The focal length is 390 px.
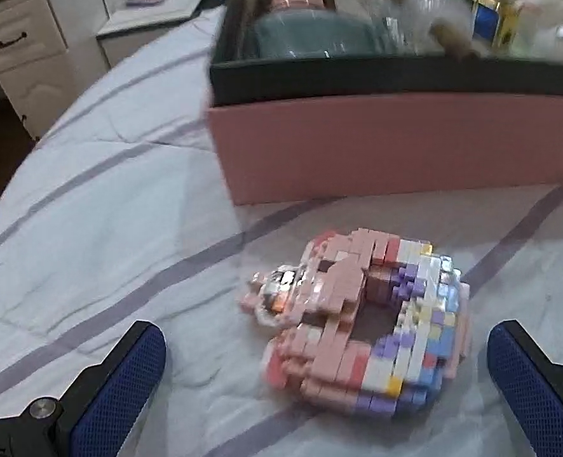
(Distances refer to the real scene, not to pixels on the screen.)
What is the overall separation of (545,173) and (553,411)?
102 mm

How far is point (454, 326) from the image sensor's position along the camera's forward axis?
87 mm

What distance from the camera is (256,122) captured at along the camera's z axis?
0.11m

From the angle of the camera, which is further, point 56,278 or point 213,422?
point 56,278

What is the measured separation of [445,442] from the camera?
0.09 m

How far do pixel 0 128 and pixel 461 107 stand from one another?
2.01 meters

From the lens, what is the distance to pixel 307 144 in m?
0.12

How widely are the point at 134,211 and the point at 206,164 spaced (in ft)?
0.11

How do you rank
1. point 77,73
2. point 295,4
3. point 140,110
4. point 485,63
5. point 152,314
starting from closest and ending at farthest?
point 485,63 < point 152,314 < point 295,4 < point 140,110 < point 77,73

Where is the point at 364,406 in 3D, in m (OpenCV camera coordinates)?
(0.018, 0.042, 0.084)

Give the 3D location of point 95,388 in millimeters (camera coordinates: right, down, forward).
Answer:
(-43, 37, 77)

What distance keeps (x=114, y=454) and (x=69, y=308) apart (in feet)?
0.20

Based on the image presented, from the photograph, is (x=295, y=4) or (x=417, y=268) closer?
(x=417, y=268)

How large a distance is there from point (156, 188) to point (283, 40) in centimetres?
7.6

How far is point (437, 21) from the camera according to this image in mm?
94

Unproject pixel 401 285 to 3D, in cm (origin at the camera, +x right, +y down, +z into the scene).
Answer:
(3.1, 1.5, 9.9)

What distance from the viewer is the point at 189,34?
23.0 centimetres

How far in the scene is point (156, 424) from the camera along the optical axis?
98 millimetres

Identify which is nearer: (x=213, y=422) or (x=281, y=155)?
(x=213, y=422)

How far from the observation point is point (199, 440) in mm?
95

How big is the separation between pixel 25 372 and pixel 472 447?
0.14m

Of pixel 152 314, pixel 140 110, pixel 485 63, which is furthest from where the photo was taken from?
pixel 140 110

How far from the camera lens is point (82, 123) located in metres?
0.18
